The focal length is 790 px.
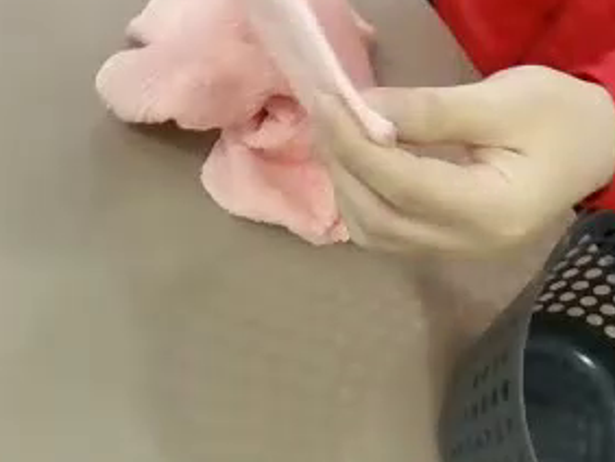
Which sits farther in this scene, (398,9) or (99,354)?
(398,9)

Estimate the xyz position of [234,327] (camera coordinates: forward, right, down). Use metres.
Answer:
(0.623, -0.058, 0.077)

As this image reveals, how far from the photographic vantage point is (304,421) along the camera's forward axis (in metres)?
0.605

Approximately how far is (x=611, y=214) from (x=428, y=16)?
1.216 ft

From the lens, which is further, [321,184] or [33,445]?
[321,184]

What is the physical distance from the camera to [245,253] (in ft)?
2.131

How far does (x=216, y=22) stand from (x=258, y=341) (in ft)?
0.845

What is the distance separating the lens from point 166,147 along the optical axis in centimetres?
67.5

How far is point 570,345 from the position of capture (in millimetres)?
666

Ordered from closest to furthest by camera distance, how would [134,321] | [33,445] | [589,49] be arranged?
1. [33,445]
2. [134,321]
3. [589,49]

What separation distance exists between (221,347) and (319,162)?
17.5 cm

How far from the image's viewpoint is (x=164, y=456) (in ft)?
1.870

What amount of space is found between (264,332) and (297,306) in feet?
0.117

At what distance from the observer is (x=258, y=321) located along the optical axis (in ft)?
2.064

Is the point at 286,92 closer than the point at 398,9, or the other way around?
the point at 286,92

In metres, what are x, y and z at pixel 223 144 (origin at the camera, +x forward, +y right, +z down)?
(0.664, -0.070, -0.073)

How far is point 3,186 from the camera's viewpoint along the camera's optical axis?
62.8 cm

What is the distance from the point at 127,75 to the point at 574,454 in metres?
0.498

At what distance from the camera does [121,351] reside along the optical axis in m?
0.595

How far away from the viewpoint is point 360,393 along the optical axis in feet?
2.045

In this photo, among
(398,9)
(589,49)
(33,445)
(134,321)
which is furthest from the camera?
(398,9)

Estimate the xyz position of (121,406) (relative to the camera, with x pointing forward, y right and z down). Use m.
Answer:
(0.578, -0.141, 0.133)

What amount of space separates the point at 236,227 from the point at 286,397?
14.8 cm
